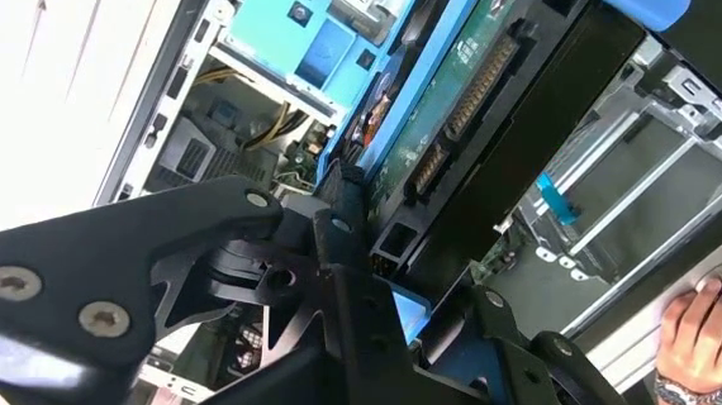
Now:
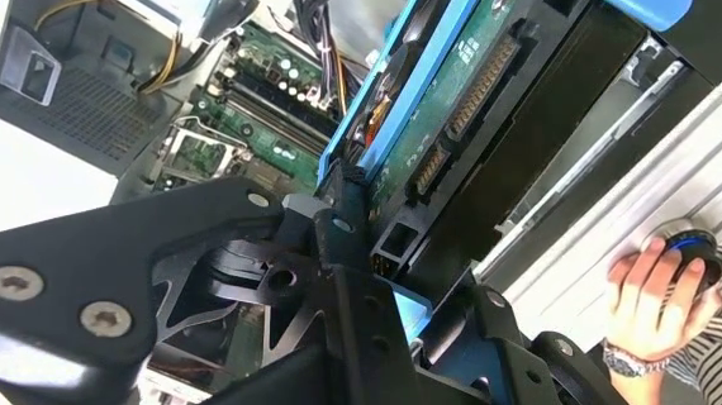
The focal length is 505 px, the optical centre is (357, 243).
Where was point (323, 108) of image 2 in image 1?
hidden
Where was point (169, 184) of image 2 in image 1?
hidden
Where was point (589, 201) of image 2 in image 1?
[684, 268]
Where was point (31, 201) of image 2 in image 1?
hidden
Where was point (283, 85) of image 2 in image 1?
hidden
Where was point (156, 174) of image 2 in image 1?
hidden
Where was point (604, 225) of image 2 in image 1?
hidden
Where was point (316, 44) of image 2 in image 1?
hidden
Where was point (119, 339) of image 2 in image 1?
on the gripper
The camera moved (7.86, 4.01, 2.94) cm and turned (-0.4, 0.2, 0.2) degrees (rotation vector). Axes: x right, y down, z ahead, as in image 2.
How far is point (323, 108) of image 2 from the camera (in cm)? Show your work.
In image 1: hidden, so can't triangulate
Estimated depth ≈ 42.1 cm
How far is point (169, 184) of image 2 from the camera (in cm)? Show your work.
In image 1: hidden, so can't triangulate
Estimated depth ≈ 46.4 cm
